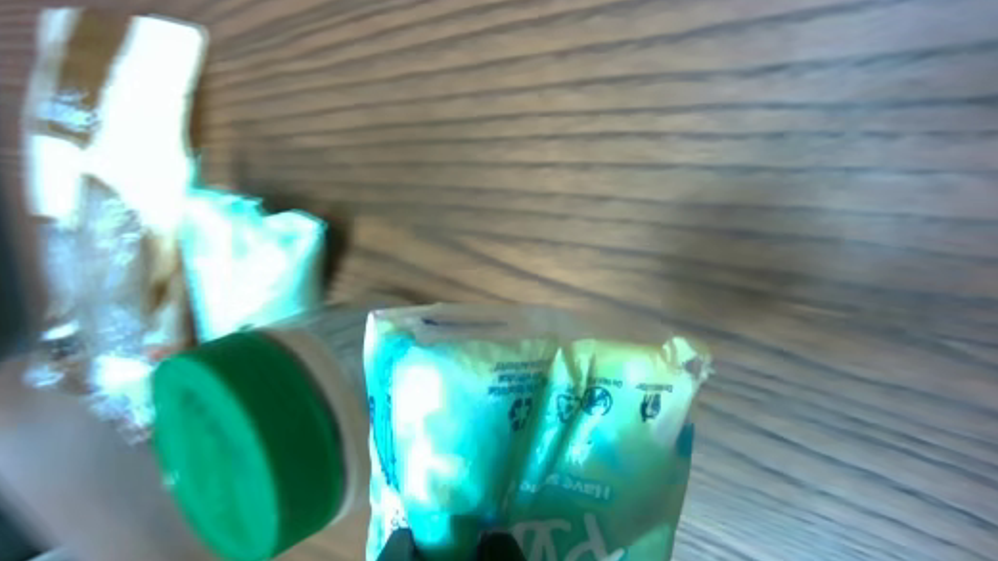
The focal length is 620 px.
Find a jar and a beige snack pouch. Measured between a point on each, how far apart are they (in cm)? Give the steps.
Jar: pixel (261, 426), depth ≈ 15.9 cm
Beige snack pouch: pixel (117, 64), depth ≈ 27.5 cm
Gap in the image plane ≈ 17.9 cm
Depth gap = 27.5 - 15.9 = 11.6 cm
Total distance = √(gap in the image plane² + depth gap²) = √(17.9² + 11.6²) = 21.3 cm
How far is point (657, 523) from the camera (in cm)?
10.1
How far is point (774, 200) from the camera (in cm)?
14.6
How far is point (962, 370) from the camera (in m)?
0.13
